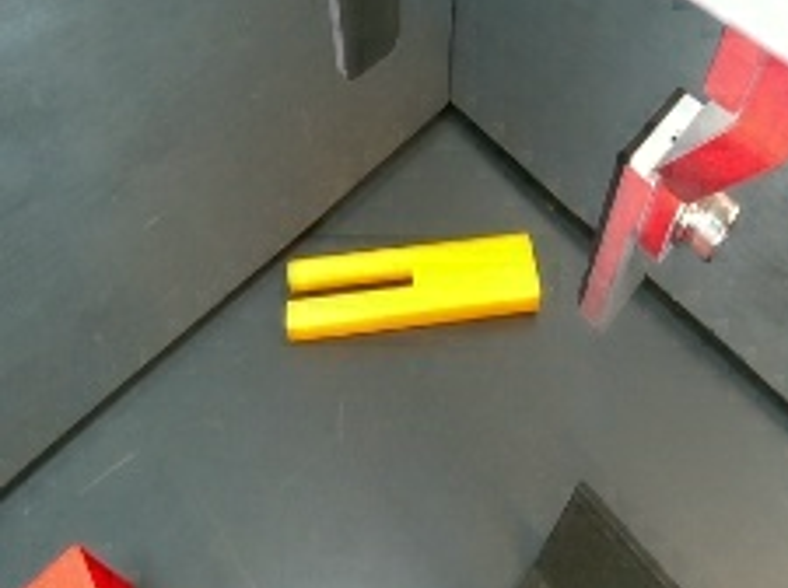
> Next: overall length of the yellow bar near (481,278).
15.4cm
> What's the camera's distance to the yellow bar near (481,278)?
33.0cm
